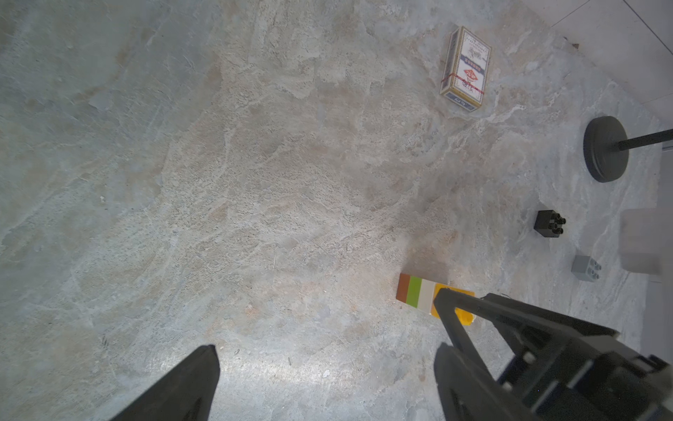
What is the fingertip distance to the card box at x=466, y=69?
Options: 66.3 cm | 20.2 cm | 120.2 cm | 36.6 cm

36.6 cm

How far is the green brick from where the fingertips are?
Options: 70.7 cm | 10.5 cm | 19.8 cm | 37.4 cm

19.8 cm

